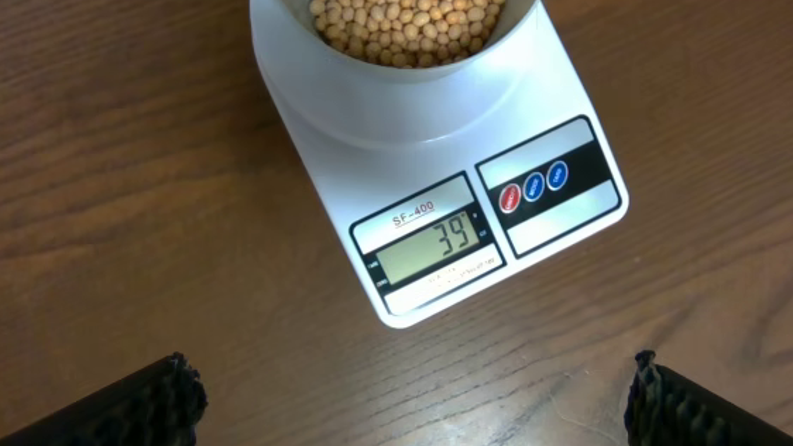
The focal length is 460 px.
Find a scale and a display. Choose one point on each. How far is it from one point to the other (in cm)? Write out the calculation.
Scale: at (460, 163), depth ≈ 23.9 cm
Display: at (448, 239), depth ≈ 24.1 cm
Gap in the image plane ≈ 4.0 cm
Depth gap = 24.1 − 23.9 = 0.2 cm
Distance = √(gap in the image plane² + depth gap²) = √(4.0² + 0.2²) = 4.0 cm
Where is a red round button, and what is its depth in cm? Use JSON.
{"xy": [510, 196], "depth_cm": 24.4}
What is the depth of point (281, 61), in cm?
21.5
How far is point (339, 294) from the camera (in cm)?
25.4
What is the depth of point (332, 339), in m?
0.252
